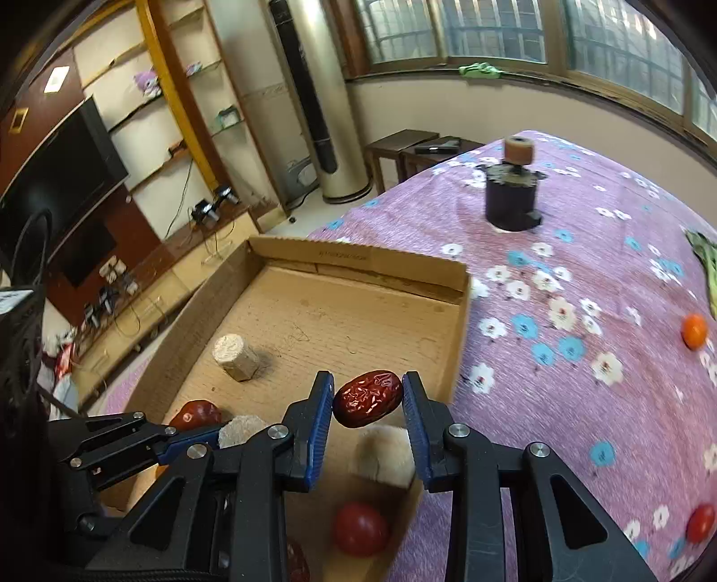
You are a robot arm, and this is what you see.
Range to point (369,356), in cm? Point (369,356) appears at a camera distance of 18.8cm.
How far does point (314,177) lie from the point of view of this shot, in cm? From the viewpoint of this photo, point (314,177) is 202.9cm away.
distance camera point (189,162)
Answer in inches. From where the picture was taken, point (189,162) is about 54.2in away.
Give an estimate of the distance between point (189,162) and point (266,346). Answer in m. Straight-line distance, point (189,162) to point (266,346): 1.898m.
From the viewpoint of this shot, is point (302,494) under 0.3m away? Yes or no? yes
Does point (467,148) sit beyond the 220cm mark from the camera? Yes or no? no
